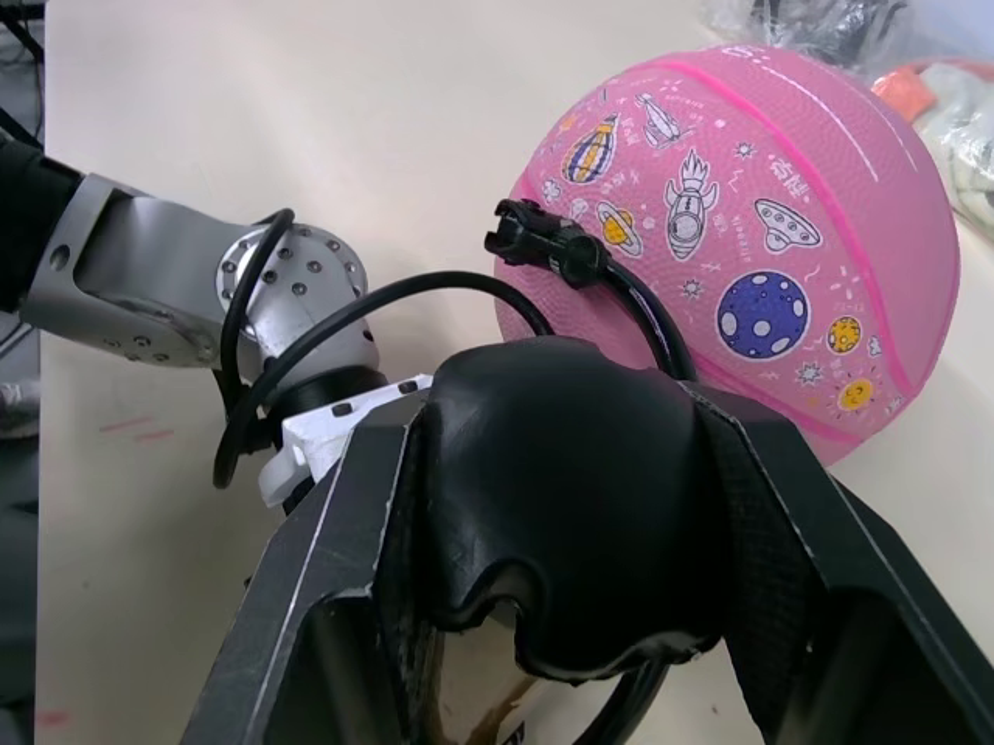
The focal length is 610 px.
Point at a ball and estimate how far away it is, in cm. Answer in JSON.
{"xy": [746, 233], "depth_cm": 18.6}
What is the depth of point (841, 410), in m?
0.207
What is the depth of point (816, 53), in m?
0.594
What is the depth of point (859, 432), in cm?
22.2
